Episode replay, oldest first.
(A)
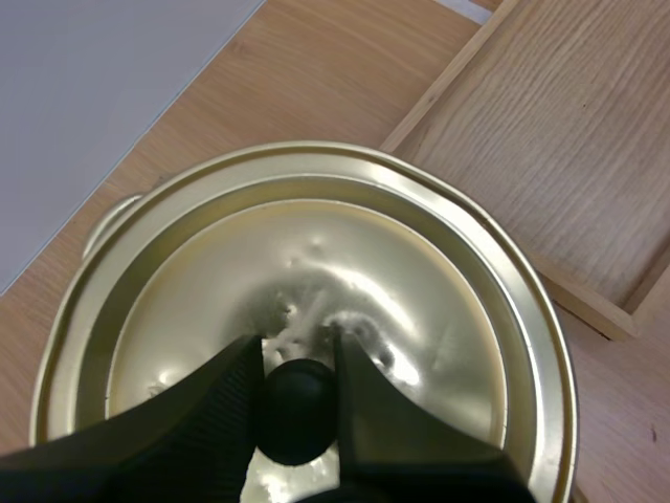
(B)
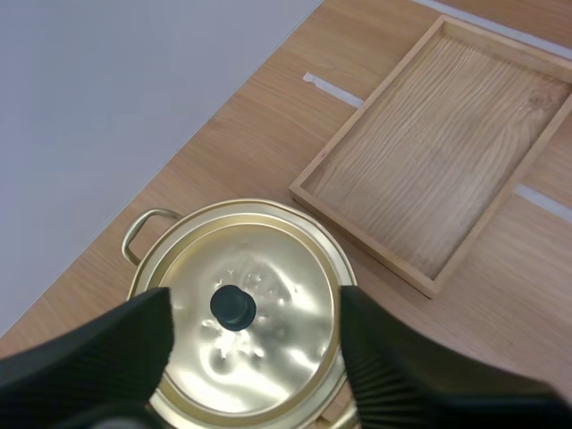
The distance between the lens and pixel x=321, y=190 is 34.0 cm.
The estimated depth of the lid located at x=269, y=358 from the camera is 23.0 cm.
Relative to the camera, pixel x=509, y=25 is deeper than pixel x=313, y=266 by 12.8 cm.
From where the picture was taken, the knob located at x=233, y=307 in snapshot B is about 22.1 cm away.
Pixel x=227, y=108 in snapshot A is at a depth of 27.6 cm.
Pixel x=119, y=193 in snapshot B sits 37.7 cm from the camera.
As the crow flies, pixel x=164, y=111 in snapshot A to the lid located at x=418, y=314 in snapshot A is 23.8 cm.
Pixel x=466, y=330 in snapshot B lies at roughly 28.1 cm from the camera.
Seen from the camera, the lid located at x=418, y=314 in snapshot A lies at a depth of 13.9 cm.
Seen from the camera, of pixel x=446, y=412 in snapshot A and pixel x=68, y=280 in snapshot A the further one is pixel x=68, y=280 in snapshot A.
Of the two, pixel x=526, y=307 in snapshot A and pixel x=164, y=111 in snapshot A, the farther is pixel x=164, y=111 in snapshot A.
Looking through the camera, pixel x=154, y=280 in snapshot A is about 13.9 cm away.
